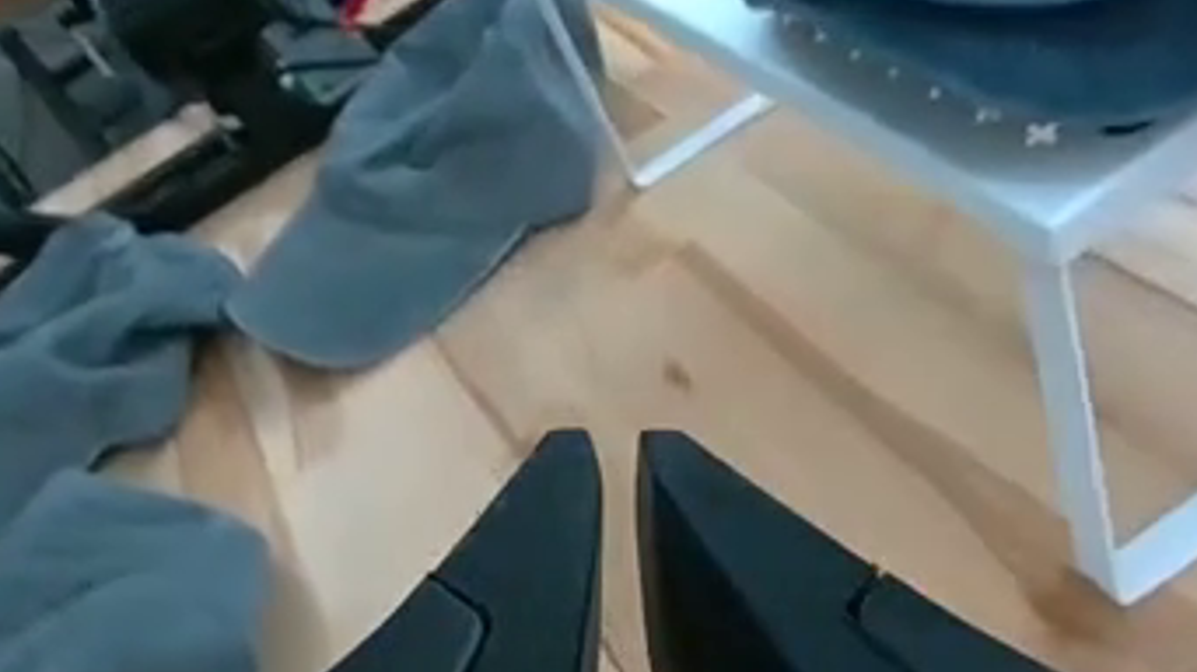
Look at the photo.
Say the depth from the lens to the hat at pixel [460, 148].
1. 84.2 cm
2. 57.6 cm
2

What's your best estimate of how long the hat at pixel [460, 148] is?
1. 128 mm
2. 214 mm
2

